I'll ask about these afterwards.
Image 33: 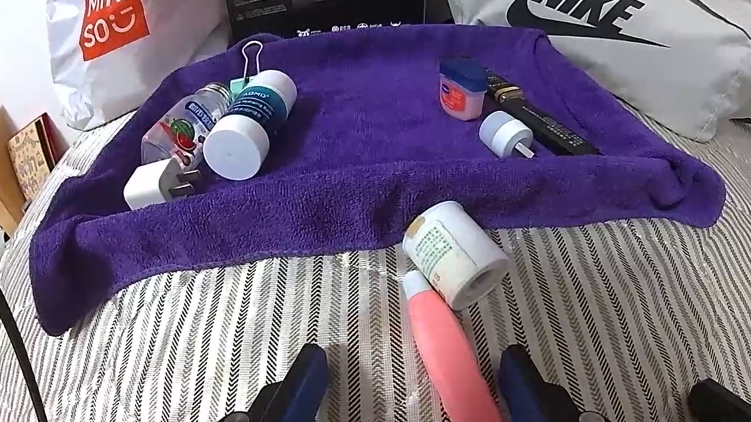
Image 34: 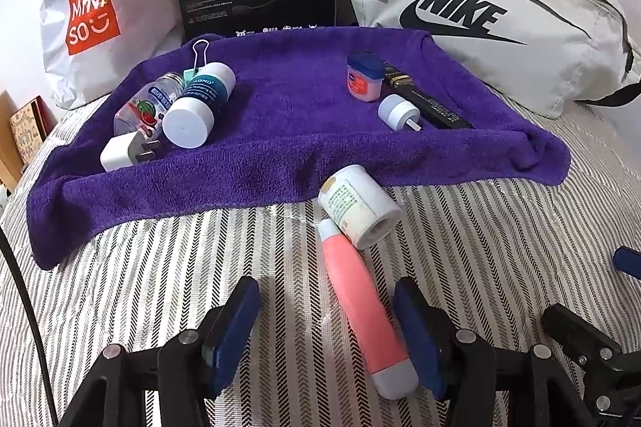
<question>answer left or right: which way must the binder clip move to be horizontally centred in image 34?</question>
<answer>Right.</answer>
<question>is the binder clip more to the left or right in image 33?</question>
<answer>Left.</answer>
